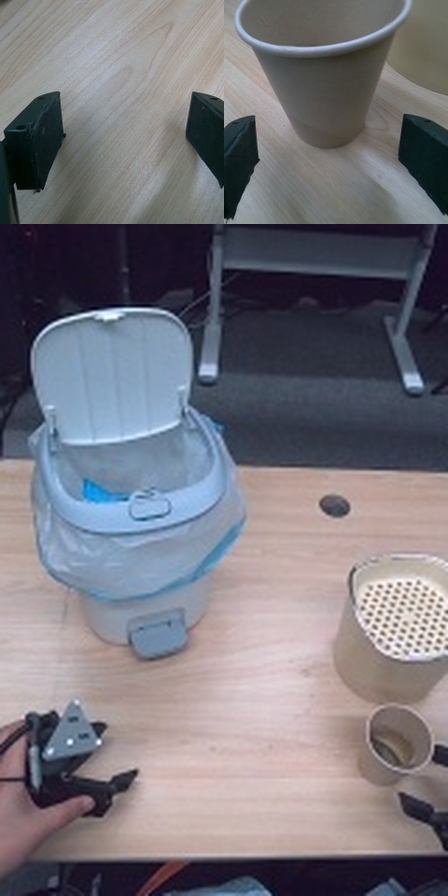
Which is closer to the camera if you compare the point at x=444, y=108 and the paper cup @ x=326, y=79?
The paper cup @ x=326, y=79 is nearer the lens.
Range to the point at x=371, y=186?
12.0 cm or so.
Can you tell how far the point at x=317, y=209 is from the camera?
Maybe 11.1 cm.
How far would I have to move to get from the paper cup @ x=326, y=79 to the point at x=291, y=25 in a straight line?
Looks like 6.0 cm.
Is the point at x=239, y=111 in front of the point at x=318, y=128, as seen from the camera?
no
Guess how far the point at x=291, y=25 is from the lens.
Depth: 11.8 cm.
how far away is the point at x=239, y=111 from the point at x=317, y=209
My estimate is 9.6 cm.
